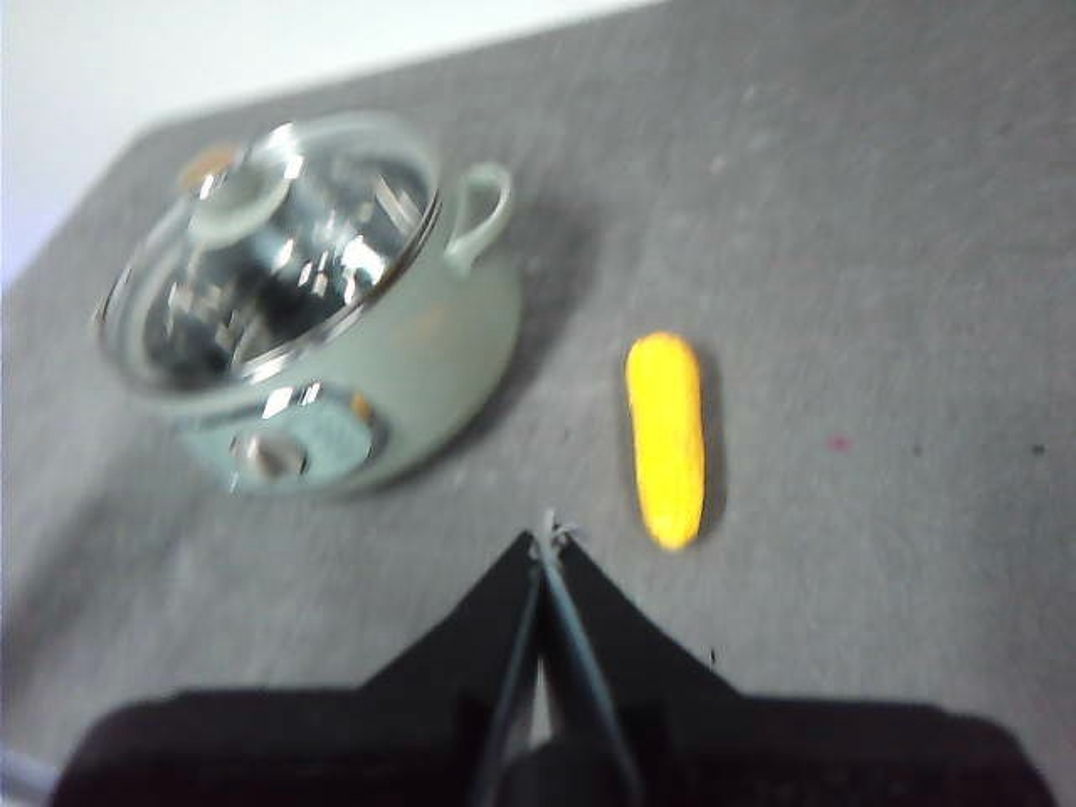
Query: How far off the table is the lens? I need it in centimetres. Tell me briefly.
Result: It's 36.8 cm up.
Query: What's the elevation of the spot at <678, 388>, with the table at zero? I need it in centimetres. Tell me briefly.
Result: It's 3.4 cm up.
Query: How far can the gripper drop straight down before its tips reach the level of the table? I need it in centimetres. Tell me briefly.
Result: I'd estimate 25.3 cm.
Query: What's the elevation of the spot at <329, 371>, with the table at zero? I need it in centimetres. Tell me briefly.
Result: Its height is 11.2 cm.
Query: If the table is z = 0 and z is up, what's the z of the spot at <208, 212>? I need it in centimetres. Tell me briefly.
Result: It's 17.0 cm up.
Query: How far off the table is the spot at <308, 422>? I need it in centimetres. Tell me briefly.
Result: Its height is 9.1 cm.
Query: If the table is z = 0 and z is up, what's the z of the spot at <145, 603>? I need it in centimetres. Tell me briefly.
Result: Its height is 0.0 cm.
